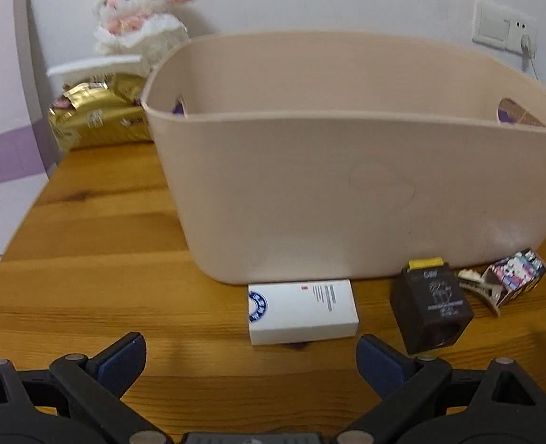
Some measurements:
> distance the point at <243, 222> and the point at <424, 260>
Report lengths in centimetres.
Roughly 10.5 cm in a straight line.
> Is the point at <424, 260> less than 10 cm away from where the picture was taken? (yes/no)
no
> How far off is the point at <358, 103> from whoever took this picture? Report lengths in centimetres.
About 32.6 cm from the camera.
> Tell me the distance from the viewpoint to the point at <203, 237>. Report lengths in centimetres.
Close to 18.2 cm.
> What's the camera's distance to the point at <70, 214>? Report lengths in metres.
0.283 m, roughly.
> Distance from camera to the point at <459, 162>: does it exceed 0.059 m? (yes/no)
yes
